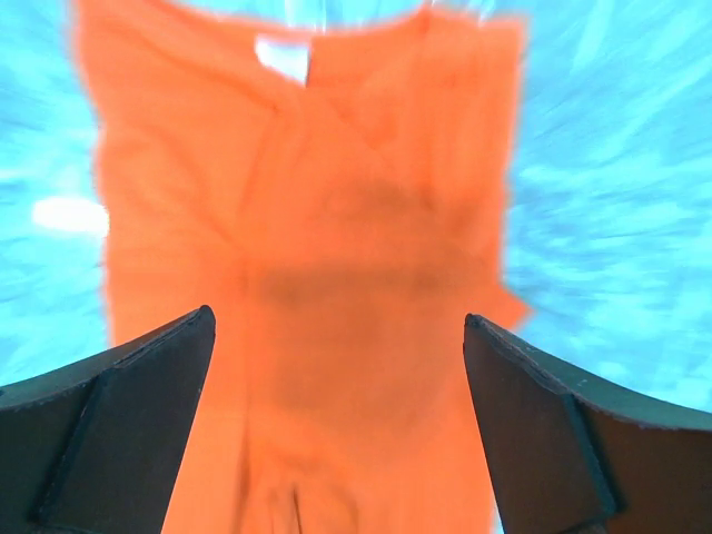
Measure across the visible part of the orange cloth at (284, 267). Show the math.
True size ≈ 23.0 cm
Edge pixels: (107, 267), (498, 267)
Apparent size = 498 - 107 = 391 px
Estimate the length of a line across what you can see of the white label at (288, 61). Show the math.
True size ≈ 2.8 cm
Edge pixels: (257, 56), (309, 65)
Apparent size = √((309 - 257)² + (65 - 56)²) = 53 px
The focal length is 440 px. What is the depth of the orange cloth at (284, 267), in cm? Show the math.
Distance = focal length × true size / apparent size = 440 × 23.0 / 391 = 25.9 cm
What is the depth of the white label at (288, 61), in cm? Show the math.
Distance = focal length × true size / apparent size = 440 × 2.8 / 53 = 23.2 cm
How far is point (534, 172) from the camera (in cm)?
28.1
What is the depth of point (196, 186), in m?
0.238
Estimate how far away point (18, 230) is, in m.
0.221
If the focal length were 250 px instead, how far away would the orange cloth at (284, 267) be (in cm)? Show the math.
Distance = focal length × true size / apparent size = 250 × 23.0 / 391 = 14.7 cm
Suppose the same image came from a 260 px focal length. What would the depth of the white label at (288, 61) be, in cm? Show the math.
Distance = focal length × true size / apparent size = 260 × 2.8 / 53 = 13.7 cm
